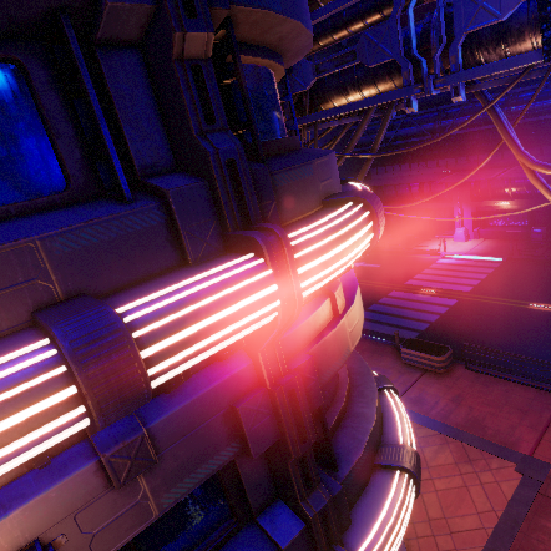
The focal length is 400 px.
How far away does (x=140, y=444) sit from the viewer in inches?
153

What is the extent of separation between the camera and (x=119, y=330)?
9.49 ft

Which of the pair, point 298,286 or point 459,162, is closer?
point 298,286

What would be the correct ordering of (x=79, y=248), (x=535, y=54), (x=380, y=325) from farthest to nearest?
(x=380, y=325) > (x=535, y=54) > (x=79, y=248)

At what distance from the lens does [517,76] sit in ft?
23.7

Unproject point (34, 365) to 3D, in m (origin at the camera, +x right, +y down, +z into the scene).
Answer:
(-1.52, 0.58, 2.70)

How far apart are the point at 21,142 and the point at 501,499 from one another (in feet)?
43.1

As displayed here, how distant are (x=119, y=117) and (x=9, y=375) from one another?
255cm

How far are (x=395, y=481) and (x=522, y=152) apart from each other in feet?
22.3

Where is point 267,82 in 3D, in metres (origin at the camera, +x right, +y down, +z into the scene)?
(-0.09, -2.83, 5.92)

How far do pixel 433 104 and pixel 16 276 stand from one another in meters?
37.0

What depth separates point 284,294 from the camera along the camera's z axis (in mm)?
3940

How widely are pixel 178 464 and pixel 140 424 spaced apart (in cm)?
72

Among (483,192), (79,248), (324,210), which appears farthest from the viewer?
(483,192)

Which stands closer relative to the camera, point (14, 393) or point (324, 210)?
point (14, 393)

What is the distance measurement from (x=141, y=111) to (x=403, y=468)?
6.58m

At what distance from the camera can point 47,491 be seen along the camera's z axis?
11.6 ft

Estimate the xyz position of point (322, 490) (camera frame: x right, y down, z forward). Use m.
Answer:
(0.67, 2.97, 5.45)

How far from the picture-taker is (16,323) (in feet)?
10.8

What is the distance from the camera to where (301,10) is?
5297mm

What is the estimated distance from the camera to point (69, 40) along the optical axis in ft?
11.4

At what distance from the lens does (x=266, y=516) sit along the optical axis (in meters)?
5.58

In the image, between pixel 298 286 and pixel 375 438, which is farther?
pixel 375 438
